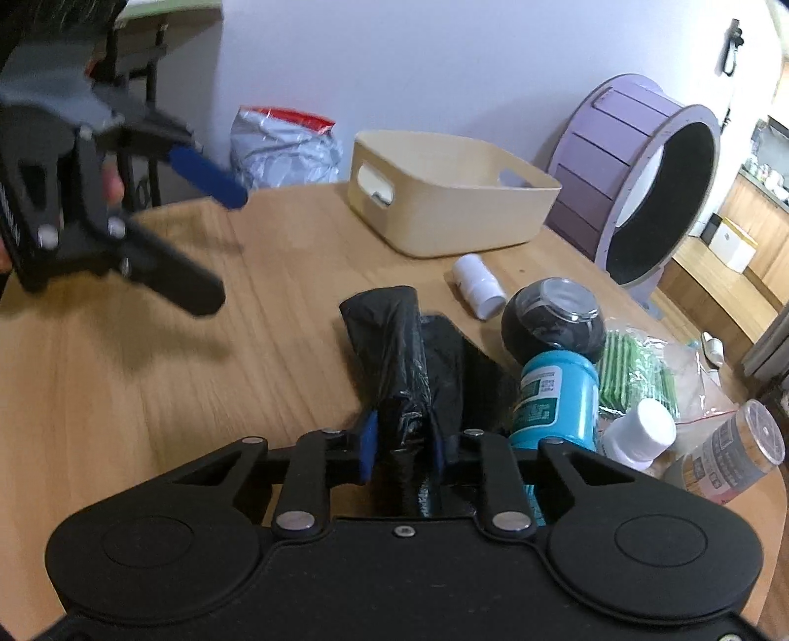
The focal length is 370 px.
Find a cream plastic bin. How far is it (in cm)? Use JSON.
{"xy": [449, 189], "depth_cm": 24.9}
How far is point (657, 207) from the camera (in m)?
1.302
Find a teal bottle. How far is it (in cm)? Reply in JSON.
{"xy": [555, 399], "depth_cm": 16.4}
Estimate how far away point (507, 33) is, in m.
0.733
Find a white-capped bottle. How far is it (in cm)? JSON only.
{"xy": [639, 434], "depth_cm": 14.5}
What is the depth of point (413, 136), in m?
0.348
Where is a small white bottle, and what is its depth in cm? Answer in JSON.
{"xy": [478, 287], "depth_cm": 26.0}
